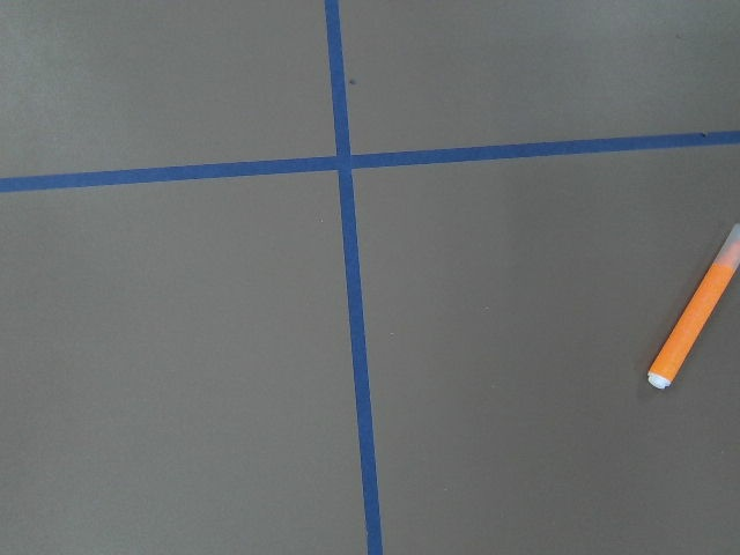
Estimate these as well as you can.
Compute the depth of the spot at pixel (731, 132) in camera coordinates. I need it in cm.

About 40.0 cm

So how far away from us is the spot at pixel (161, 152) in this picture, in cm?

About 38.2 cm

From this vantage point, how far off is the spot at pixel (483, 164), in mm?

About 391 mm

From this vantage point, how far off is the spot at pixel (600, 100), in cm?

About 39.8 cm

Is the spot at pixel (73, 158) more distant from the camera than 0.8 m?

No

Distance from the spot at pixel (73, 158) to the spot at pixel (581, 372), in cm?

About 39.0 cm

